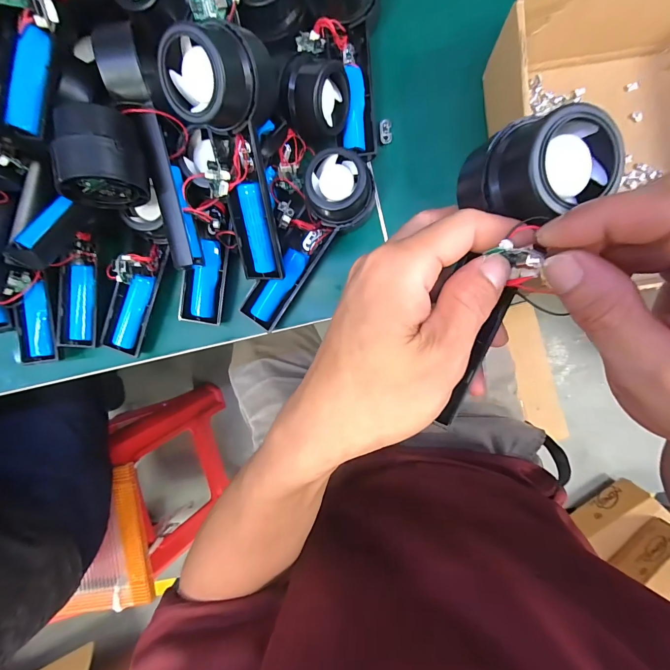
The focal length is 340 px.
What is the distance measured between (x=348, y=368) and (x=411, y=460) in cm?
26.6

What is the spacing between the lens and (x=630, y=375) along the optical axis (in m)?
0.137

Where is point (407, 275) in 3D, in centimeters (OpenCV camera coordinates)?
(3.0, -2.4, 14.0)

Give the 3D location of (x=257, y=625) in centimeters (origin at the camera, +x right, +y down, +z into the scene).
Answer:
(-4.9, 18.2, 21.5)

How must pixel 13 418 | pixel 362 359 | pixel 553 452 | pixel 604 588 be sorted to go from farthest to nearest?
pixel 13 418 > pixel 553 452 > pixel 604 588 > pixel 362 359

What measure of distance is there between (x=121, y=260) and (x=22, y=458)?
15.24 inches

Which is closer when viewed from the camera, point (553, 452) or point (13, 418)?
point (553, 452)

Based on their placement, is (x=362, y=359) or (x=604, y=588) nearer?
(x=362, y=359)

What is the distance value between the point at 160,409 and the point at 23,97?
766 mm

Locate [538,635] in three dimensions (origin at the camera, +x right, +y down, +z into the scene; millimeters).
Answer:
(112, 165, 189)

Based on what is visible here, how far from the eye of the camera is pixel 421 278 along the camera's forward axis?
143mm

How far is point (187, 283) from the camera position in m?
0.305

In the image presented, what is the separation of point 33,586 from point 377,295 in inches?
23.10

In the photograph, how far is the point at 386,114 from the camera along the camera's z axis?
0.309 m

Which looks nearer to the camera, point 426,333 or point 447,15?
point 426,333

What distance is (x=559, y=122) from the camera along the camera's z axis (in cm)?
14.5

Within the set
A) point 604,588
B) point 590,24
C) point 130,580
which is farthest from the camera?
point 130,580

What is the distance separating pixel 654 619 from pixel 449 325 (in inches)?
8.92

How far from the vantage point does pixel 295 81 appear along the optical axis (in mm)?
257

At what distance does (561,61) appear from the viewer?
0.293 metres

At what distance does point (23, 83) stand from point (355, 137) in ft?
0.756

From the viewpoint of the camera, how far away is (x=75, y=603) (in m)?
0.555

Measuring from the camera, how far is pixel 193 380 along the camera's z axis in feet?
3.485
